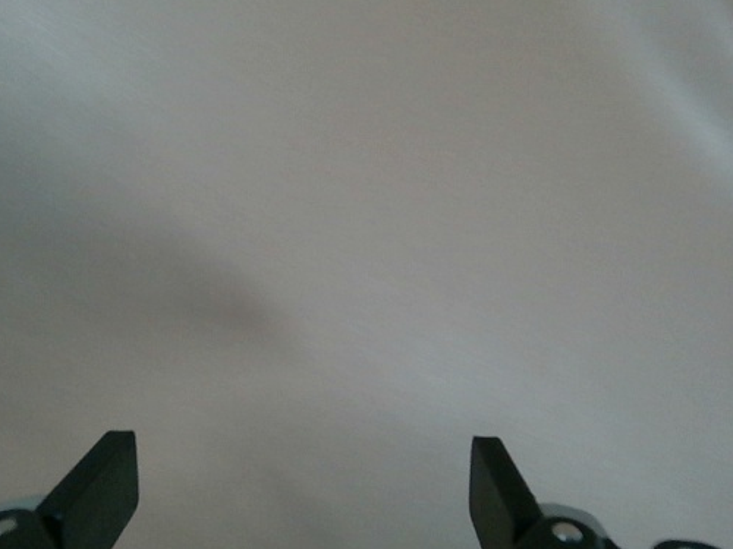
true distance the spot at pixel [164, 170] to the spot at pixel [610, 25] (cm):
24
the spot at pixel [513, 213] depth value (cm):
29
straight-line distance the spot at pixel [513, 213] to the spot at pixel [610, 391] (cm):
11
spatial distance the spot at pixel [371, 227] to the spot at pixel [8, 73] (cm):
18
